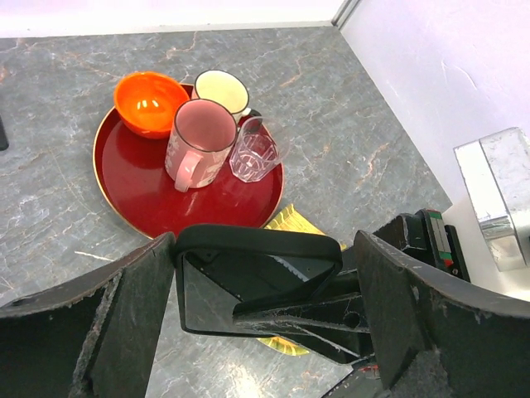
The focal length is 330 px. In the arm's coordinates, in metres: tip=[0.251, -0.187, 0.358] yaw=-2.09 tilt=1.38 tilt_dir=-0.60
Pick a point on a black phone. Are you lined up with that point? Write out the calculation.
Black phone: at (241, 278)
Going straight down, the gripper lands at: (266, 240)
Offset right in the image: about -0.004 m
Offset up in the image: about -0.011 m
Image right, in the arm's axes = (cos(yaw), sin(yaw)) = (cos(-2.09), sin(-2.09)) = (-0.496, -0.868)
Image up, in the arm's axes = (-sin(yaw), cos(yaw)) = (0.868, -0.496)
Move = offset right * image right + offset up * image up = -0.004 * (-0.496, -0.868) + (-0.011) * (0.868, -0.496) = (-0.008, 0.009) m
Goal = tip + move = (0.251, -0.187) + (-0.008, 0.009) = (0.243, -0.178) m
Distance to move = sqrt((-0.008)^2 + 0.009^2) = 0.012 m
Lined up (within 0.02 m)? 0.012 < 0.02, so yes
